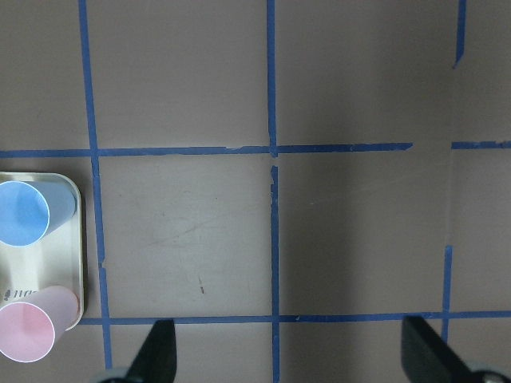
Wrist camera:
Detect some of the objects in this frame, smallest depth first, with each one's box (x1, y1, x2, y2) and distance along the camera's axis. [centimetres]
blue plastic cup: [0, 181, 76, 247], 48.5 cm
pink plastic cup: [0, 286, 78, 363], 48.7 cm
white plastic tray: [0, 172, 85, 330], 51.3 cm

